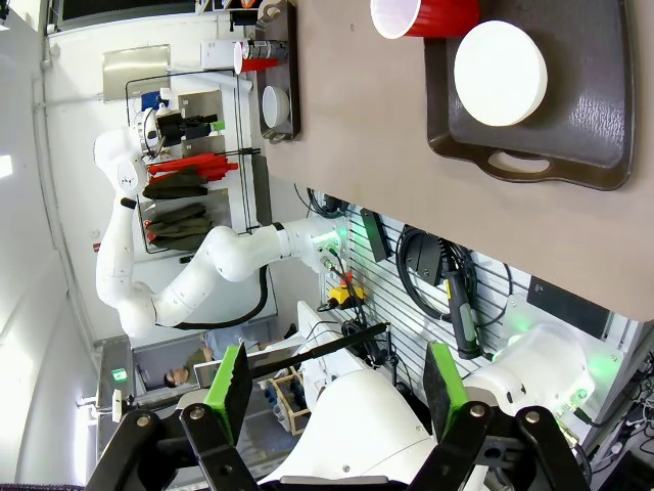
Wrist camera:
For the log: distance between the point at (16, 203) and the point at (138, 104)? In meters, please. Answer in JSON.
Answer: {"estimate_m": 1.80}
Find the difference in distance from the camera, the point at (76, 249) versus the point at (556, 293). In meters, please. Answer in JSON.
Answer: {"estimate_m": 3.29}
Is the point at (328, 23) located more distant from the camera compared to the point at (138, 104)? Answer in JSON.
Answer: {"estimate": false}
